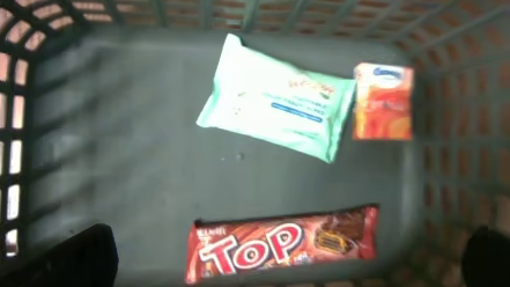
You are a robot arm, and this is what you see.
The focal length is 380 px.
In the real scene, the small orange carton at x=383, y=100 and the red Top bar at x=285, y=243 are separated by 16.2 cm, point to point.
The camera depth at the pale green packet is 34.3 cm.
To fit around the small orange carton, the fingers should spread 5.5 cm.
